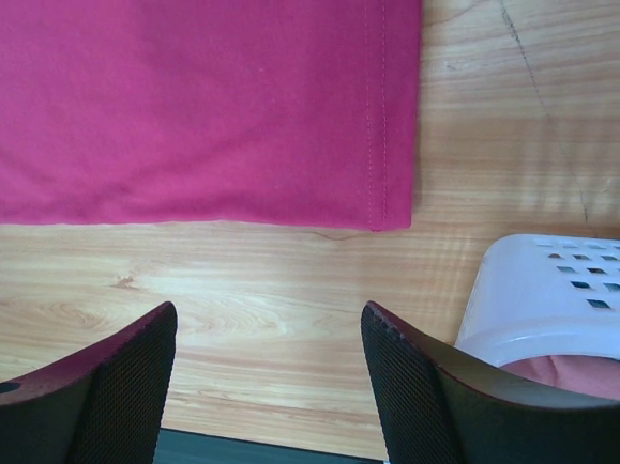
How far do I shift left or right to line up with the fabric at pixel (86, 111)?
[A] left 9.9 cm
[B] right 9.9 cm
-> A
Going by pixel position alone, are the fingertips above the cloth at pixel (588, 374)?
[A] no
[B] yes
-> B
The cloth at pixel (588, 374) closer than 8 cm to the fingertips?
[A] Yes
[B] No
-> B
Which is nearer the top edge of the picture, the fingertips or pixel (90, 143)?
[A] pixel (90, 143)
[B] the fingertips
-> A
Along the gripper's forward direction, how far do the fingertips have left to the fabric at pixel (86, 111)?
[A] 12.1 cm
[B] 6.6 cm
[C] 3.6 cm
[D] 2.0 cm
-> A
